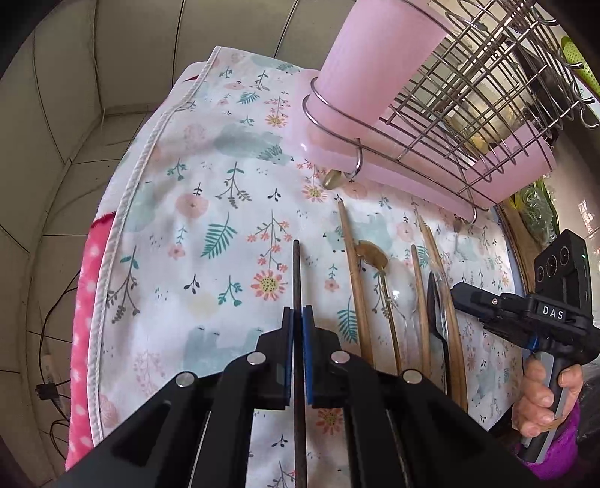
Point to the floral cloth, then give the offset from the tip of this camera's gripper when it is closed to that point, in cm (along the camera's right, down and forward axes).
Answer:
[210,210], offset (-5.7, -6.4, 1.0)

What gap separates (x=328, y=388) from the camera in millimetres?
70

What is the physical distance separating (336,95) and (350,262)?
12.0 centimetres

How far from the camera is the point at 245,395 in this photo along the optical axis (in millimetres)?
63

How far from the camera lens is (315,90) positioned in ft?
0.452

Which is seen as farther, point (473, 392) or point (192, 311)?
point (473, 392)

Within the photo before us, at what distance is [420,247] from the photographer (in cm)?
19.7

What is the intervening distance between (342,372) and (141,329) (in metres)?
0.104

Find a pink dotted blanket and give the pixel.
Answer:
(84, 300)

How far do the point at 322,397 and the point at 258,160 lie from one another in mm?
168

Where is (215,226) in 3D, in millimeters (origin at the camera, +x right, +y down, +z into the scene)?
(-52, -18, 138)

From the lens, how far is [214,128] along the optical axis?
158 millimetres

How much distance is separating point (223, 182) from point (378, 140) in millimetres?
134

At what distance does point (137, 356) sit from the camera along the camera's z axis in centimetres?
9.2

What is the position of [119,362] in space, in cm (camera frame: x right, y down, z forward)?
(-9.6, 5.7, 8.6)

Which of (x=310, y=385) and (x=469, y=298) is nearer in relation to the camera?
(x=310, y=385)

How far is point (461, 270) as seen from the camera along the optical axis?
212 mm

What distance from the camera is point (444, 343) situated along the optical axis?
0.148m

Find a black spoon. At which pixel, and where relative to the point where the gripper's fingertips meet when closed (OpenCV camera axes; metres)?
[437, 304], offset (0.116, 0.006, 0.033)

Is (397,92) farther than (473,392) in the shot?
No

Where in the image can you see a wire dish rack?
[461,86]

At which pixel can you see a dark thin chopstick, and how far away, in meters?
(297, 278), 0.139 meters

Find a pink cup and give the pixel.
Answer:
(375, 56)
